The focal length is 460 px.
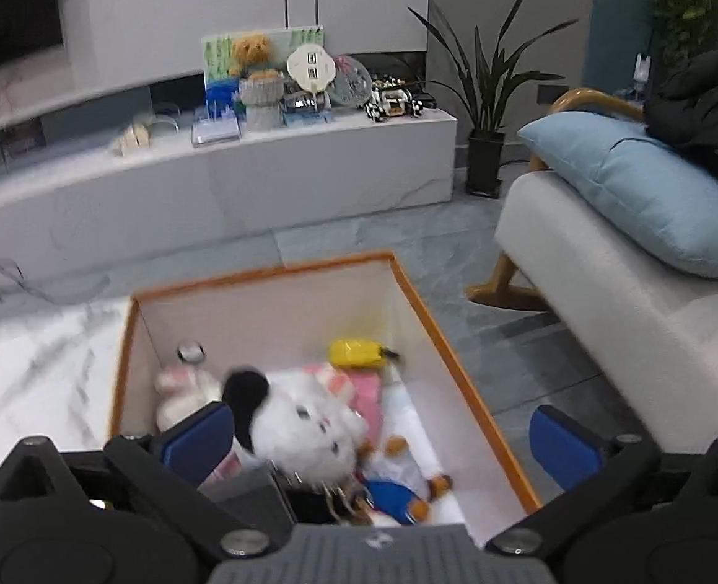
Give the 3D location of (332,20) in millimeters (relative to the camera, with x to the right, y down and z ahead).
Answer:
(-94, -879, 1331)

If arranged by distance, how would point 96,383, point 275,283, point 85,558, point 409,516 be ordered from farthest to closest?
point 96,383 → point 275,283 → point 409,516 → point 85,558

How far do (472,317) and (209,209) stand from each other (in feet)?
2.673

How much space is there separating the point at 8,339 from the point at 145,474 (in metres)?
0.564

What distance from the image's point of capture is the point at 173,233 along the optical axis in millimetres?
1327

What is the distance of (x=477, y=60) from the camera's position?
140.7 centimetres

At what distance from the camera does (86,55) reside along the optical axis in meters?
1.138

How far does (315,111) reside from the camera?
136.3cm

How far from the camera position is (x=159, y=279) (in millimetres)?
1249

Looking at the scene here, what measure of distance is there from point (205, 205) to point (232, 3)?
64.5 cm

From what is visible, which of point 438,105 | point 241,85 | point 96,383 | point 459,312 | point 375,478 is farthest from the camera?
point 438,105

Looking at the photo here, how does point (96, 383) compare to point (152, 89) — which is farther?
point (152, 89)

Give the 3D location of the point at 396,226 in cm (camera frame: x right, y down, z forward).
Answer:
(11.7, -20.4, 144.8)

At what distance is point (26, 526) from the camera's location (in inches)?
1.98

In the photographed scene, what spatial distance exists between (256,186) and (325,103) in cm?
34.0

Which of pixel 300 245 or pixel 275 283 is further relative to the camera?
pixel 300 245

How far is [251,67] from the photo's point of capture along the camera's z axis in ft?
4.166

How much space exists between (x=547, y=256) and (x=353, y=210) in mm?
855

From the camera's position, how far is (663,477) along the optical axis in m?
0.068

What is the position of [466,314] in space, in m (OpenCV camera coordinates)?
(0.257, 0.054, 1.103)

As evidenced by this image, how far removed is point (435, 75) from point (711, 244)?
134.3 centimetres

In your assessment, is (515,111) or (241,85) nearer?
(241,85)

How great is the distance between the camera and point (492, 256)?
130.8 centimetres
